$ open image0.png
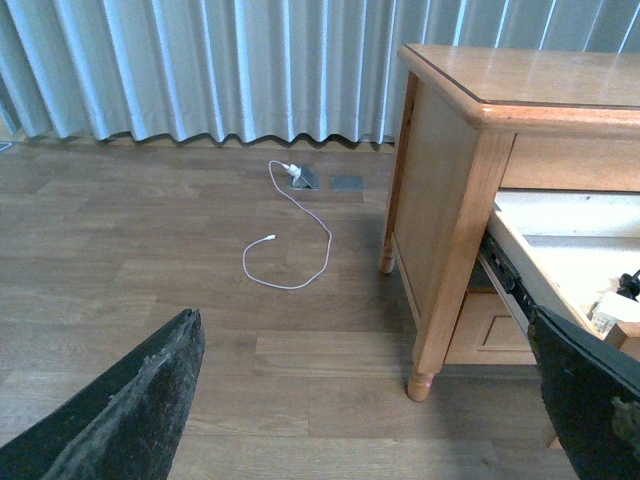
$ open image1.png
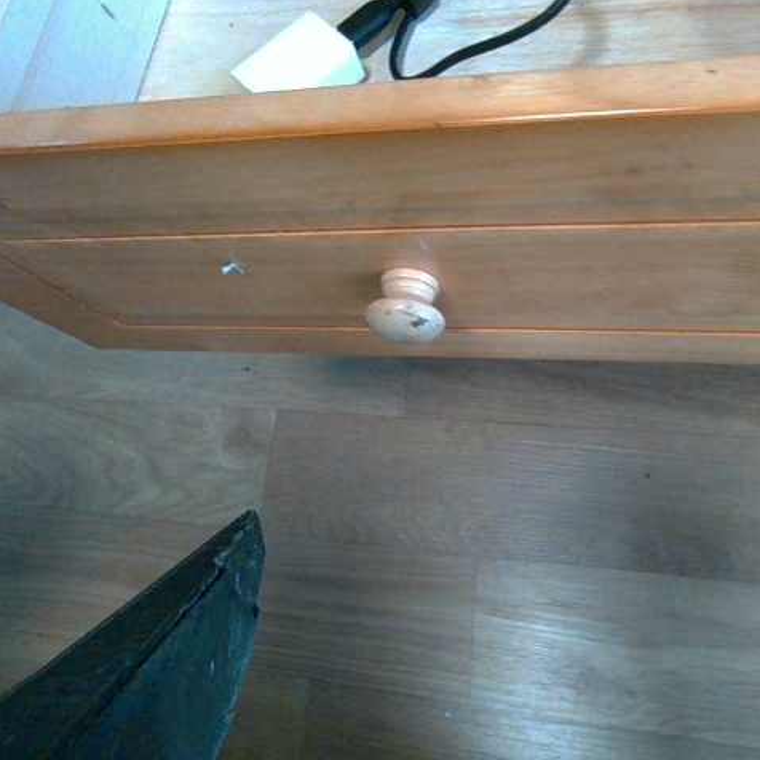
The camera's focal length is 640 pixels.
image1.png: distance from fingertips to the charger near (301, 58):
0.25 m
